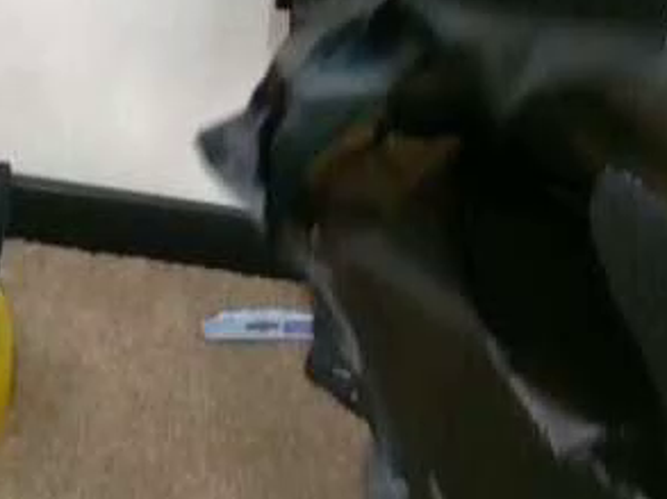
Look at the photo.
Q: Checking: how far is the spot at pixel (153,67) from my camera right now?
A: 23 inches, roughly.
Q: Could you estimate how far the spot at pixel (167,422) is from the camera?
A: About 22 inches.
Q: What distance is the spot at pixel (199,12) from the camera at?
A: Looks like 22 inches.
Q: what's the real distance the spot at pixel (199,12) to the spot at pixel (158,124)
A: It comes to 3 inches.
Q: distance from camera to the spot at pixel (158,124)?
A: 24 inches or so.
